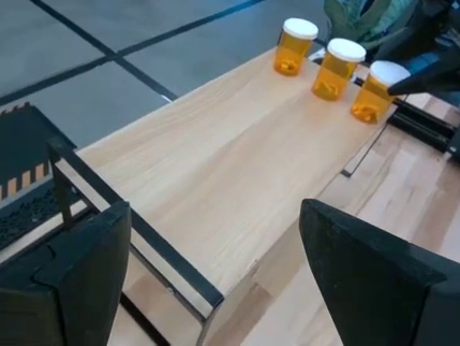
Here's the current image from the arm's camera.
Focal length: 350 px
Would a rule saying the gripper must be to the left of the round white cap at (388, 72), in the camera's view, be satisfied?

Yes.

To hold on to the smaller orange bottle at (371, 104) for as long as possible while panning, which way should the camera go, left or right?

Right.

